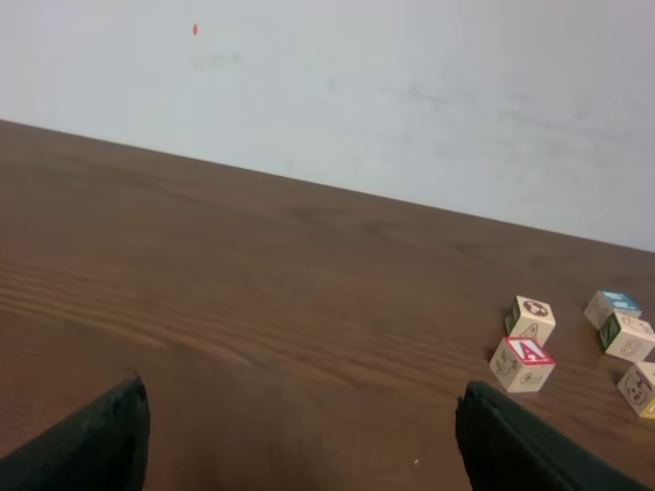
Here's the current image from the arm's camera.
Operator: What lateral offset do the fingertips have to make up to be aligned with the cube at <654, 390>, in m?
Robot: 0.263 to the right
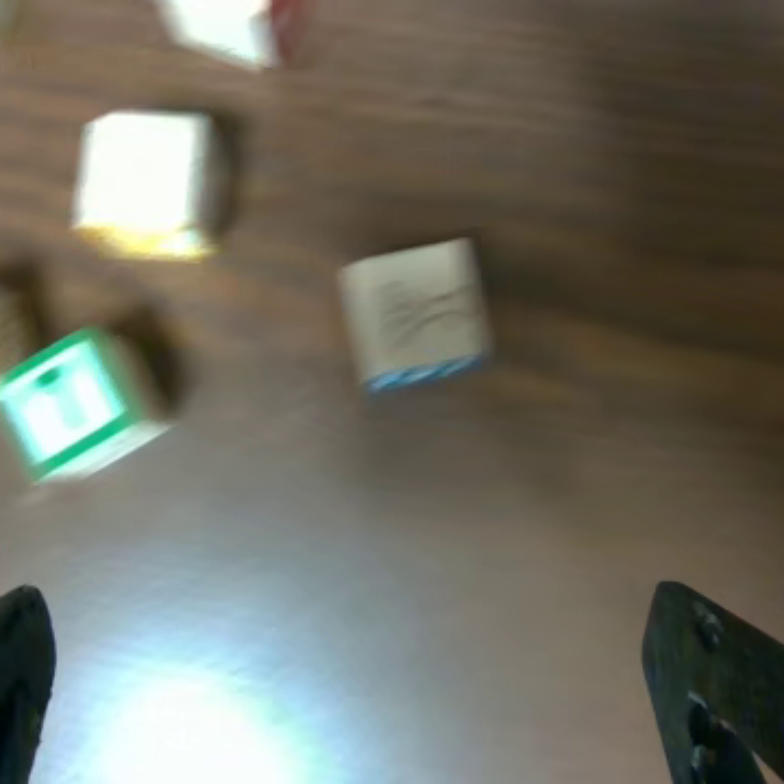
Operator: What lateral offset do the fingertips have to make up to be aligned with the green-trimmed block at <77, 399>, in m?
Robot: 0.067 to the left
